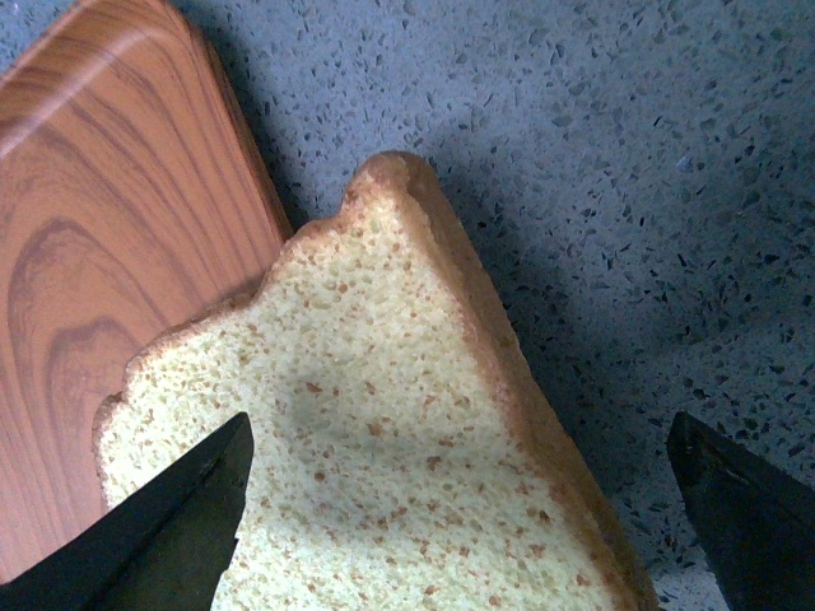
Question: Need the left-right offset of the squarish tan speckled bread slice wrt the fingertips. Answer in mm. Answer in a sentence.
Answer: In the left-right direction, the squarish tan speckled bread slice is displaced from the claw by 5 mm left.

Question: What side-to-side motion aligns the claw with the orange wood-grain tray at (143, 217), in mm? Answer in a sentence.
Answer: To line the gripper up with the orange wood-grain tray, it needs to move 86 mm left.

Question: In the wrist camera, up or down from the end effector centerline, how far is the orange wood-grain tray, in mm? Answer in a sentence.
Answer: To bring the jaws onto the orange wood-grain tray vertically in the wrist view, the gripper should travel 19 mm up.

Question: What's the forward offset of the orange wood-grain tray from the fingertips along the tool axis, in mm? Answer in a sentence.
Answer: The forward distance from the fingertips along the approach axis to the orange wood-grain tray is 67 mm.

